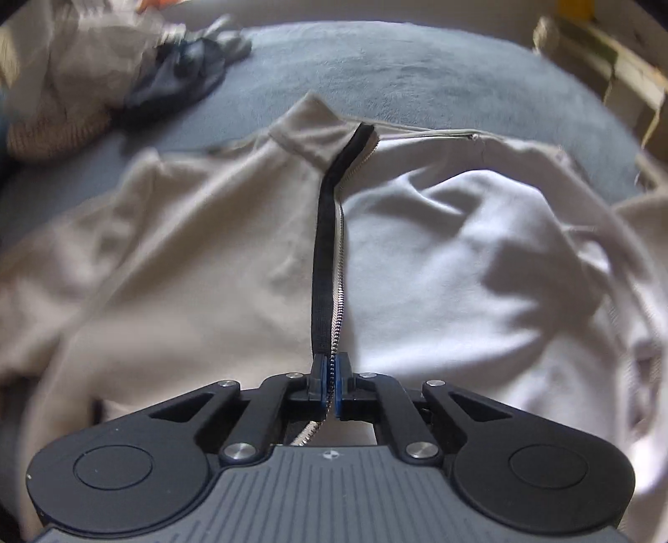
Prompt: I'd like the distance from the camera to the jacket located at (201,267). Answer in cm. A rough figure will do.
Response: around 21 centimeters

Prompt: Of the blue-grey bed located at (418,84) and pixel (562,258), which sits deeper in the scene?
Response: the blue-grey bed located at (418,84)

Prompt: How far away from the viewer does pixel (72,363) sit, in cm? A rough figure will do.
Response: around 17 centimeters

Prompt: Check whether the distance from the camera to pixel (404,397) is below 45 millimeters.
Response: no

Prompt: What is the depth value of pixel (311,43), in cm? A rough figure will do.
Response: around 47 centimeters

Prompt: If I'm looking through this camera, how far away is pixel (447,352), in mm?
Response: around 177 millimeters

